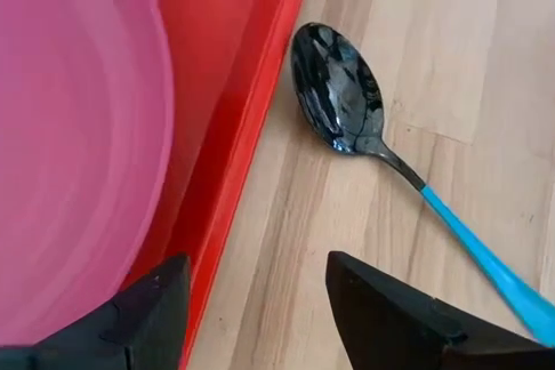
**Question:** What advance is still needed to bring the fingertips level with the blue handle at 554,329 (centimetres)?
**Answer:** around 5 cm

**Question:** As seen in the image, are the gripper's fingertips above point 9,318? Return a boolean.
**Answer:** true

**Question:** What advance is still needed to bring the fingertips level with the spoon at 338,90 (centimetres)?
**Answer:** around 7 cm

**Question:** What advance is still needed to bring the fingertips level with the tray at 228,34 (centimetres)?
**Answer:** around 10 cm

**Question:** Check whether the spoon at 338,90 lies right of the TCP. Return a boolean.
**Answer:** true

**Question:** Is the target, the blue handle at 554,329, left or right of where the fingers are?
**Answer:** right

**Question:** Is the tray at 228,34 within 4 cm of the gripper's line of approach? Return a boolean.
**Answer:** false

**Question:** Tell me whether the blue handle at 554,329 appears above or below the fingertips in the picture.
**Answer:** below

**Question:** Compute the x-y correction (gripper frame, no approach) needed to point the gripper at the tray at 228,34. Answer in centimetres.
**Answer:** 1 cm left, 7 cm up

